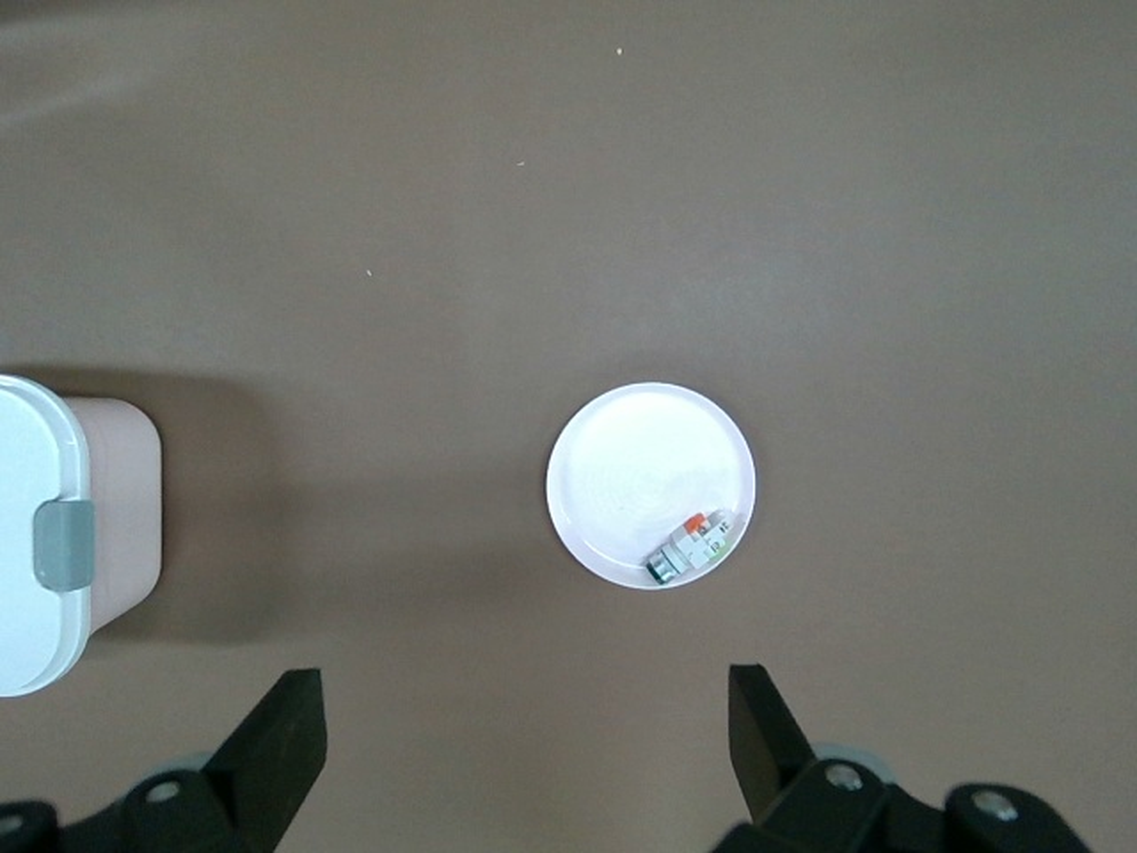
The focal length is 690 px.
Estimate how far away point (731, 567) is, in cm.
62.7
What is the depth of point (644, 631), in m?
0.635
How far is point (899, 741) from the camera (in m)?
0.633
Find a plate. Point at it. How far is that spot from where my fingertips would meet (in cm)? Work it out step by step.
Where the fingertips would meet: at (527, 679), depth ~ 16.4 cm
Plate: at (649, 457), depth ~ 61.6 cm
Forward = object depth - fingertip depth = 61.6 - 16.4 = 45.2 cm
Right of the fingertips ~ 7.9 cm
Down from the fingertips ~ -3.5 cm
Distance = sqrt(forward**2 + right**2 + down**2) = sqrt(45.2**2 + 7.9**2 + (-3.5)**2) = 46.0 cm
